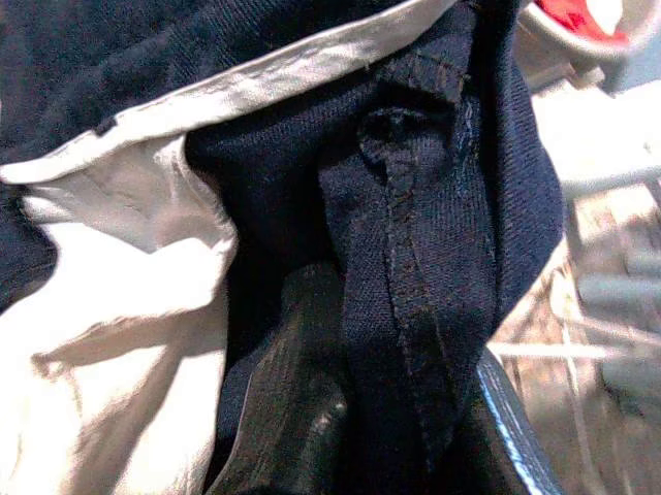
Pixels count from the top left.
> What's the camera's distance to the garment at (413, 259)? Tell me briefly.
The garment at (413, 259) appears at a camera distance of 2.3 inches.
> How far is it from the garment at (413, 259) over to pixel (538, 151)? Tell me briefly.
The distance from the garment at (413, 259) to pixel (538, 151) is 1.1 inches.
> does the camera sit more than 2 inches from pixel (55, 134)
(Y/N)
Y.
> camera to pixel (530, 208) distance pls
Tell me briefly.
The camera is separated from pixel (530, 208) by 2.5 inches.
